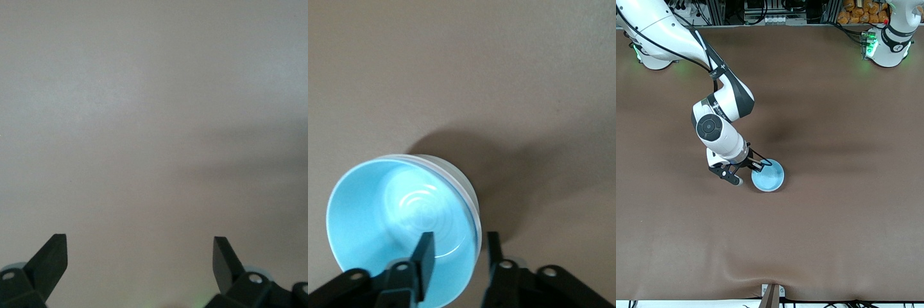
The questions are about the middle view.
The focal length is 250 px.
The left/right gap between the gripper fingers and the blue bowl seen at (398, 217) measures 5.7 centimetres left.
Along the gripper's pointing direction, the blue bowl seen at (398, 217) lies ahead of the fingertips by 5.3 centimetres.
